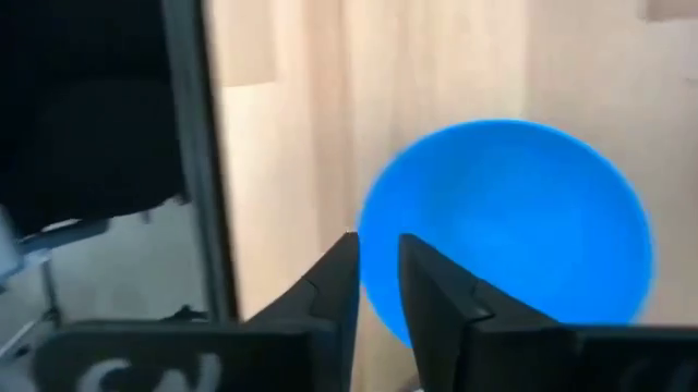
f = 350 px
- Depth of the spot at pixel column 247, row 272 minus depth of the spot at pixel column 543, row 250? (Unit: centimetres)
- 6.3 cm
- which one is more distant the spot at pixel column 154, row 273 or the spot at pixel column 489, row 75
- the spot at pixel column 154, row 273
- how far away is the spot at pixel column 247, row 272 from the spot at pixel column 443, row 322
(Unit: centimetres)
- 18.8 cm
